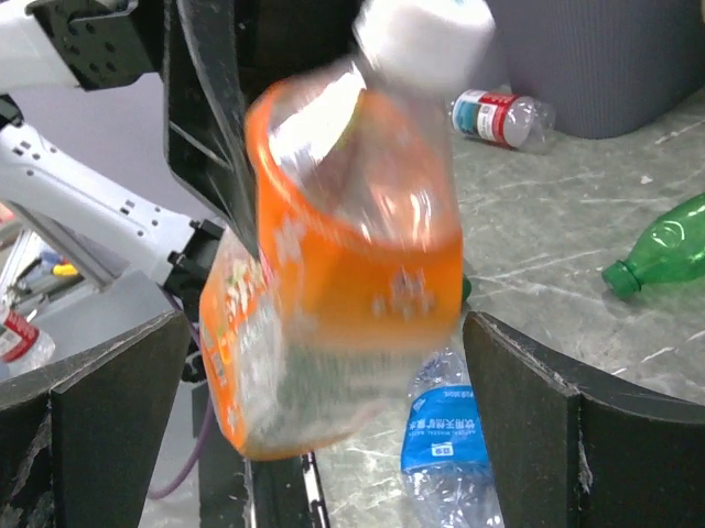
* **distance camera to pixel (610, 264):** 464 mm
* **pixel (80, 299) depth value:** 794 mm
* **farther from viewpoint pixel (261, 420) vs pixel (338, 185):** Pixel (261, 420)
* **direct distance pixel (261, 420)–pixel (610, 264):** 413 mm
